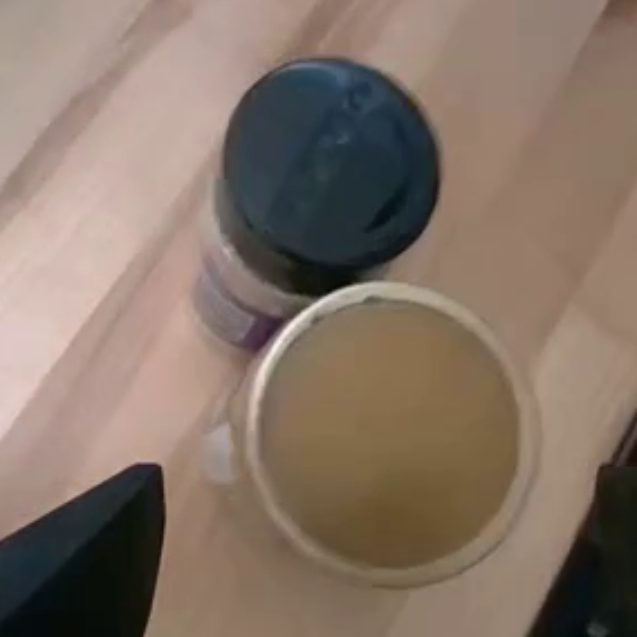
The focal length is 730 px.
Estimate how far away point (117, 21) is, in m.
0.251
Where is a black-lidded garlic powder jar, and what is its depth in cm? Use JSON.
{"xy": [324, 178], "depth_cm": 14.1}
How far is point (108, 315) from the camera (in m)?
0.237
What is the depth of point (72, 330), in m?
0.234
